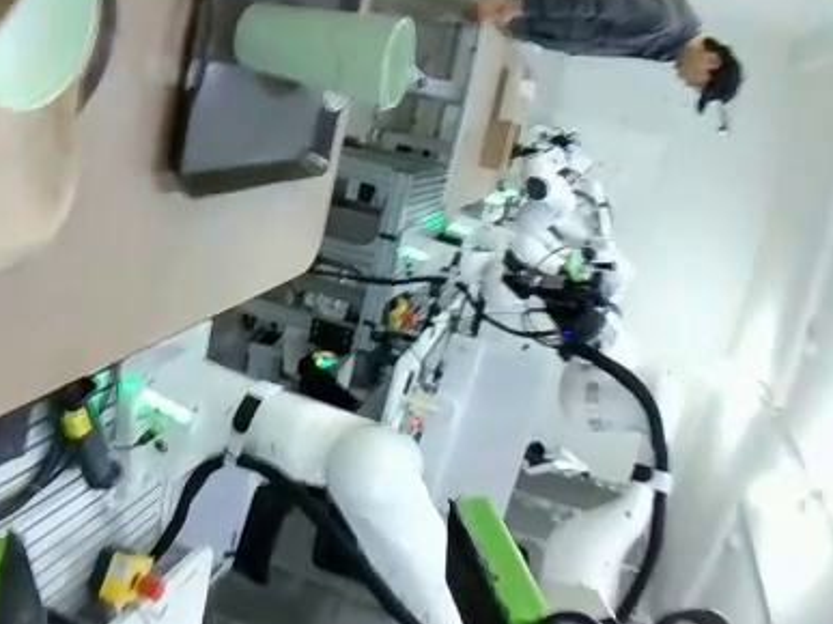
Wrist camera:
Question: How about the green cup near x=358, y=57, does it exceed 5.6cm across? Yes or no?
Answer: yes

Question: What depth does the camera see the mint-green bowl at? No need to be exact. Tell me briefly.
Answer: 44cm or so.

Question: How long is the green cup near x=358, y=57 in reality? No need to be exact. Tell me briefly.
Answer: Roughly 18cm.

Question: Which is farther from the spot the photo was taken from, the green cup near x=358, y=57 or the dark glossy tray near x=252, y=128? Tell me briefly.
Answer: The dark glossy tray, by depth.

